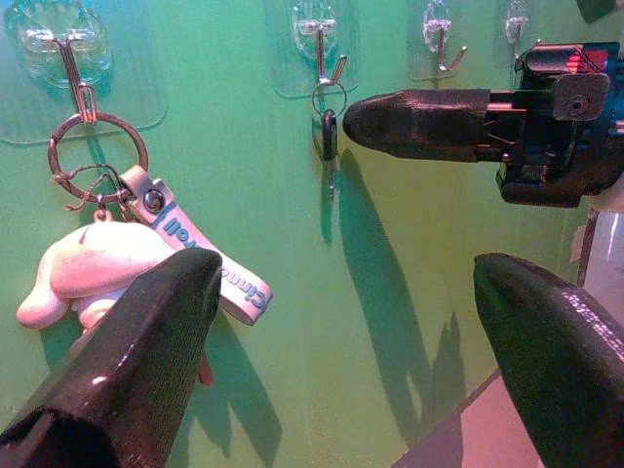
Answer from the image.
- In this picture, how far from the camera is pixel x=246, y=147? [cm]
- Approximately 15.7 cm
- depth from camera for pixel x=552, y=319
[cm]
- Approximately 7.3 cm
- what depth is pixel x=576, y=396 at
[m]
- Approximately 0.067 m
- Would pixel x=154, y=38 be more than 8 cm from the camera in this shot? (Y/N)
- Y
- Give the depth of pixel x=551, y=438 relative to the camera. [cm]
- Approximately 7.2 cm
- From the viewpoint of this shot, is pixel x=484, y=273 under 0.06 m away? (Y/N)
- N
